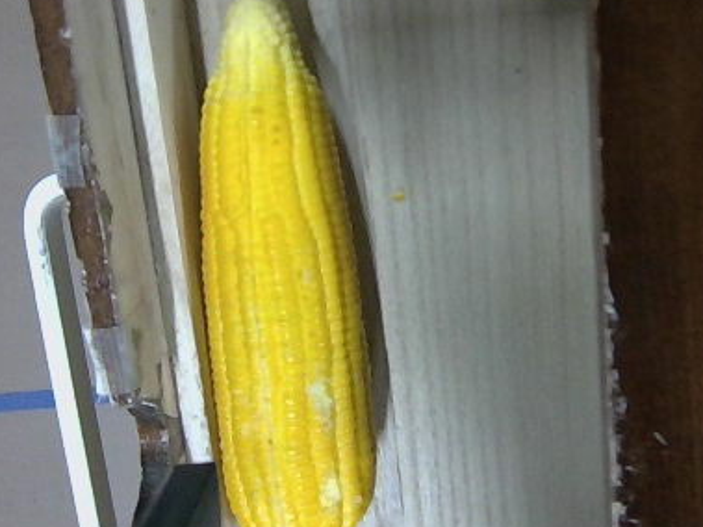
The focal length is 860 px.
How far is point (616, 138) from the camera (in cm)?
21.0
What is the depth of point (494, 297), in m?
0.309
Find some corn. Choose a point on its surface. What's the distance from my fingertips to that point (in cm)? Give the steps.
Where the fingertips would meet: at (476, 477), depth ~ 16.0 cm
Corn: at (286, 346), depth ~ 26.6 cm
Forward = object depth - fingertip depth = 26.6 - 16.0 = 10.6 cm
Right of the fingertips ~ -5.0 cm
Down from the fingertips ~ -0.3 cm
Straight-line distance = sqrt(forward**2 + right**2 + down**2) = sqrt(10.6**2 + (-5.0)**2 + (-0.3)**2) = 11.7 cm
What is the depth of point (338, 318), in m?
0.274
